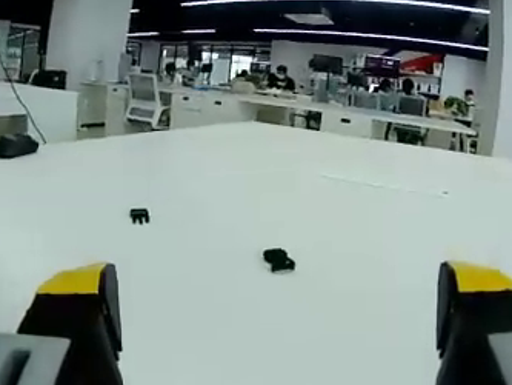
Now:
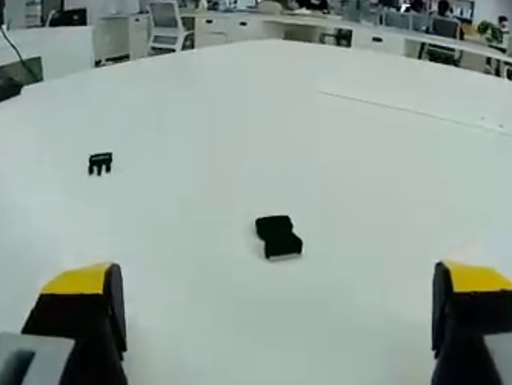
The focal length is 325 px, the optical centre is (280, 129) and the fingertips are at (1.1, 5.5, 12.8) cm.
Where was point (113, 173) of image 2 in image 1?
[149, 223]
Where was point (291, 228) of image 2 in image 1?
[288, 257]
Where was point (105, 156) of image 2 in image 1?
[142, 211]
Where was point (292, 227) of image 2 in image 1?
[289, 256]
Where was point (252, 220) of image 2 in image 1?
[260, 251]
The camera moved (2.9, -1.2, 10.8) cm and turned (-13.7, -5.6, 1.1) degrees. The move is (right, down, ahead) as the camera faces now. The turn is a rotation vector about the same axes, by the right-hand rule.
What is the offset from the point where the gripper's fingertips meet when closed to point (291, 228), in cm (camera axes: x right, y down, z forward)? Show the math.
In image 1: (288, 257)
Lens distortion: too large to triangulate
Depth by eye ≈ 17.2 cm
Right of the camera ≈ 0.6 cm
Down from the camera ≈ 5.4 cm
Offset = (right, down, depth) - fingertips = (0.6, 5.4, 17.2) - (1.1, 5.5, 12.8) = (-0.5, -0.1, 4.4) cm
Between the fingers? no
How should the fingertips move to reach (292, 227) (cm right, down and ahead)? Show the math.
In image 1: (289, 256)
Lens distortion: too large to triangulate
Depth by eye ≈ 17.4 cm
Right of the camera ≈ 0.7 cm
Down from the camera ≈ 5.4 cm
Offset = (right, down, depth) - fingertips = (0.7, 5.4, 17.4) - (1.1, 5.5, 12.8) = (-0.4, -0.1, 4.6) cm
Between the fingers? no
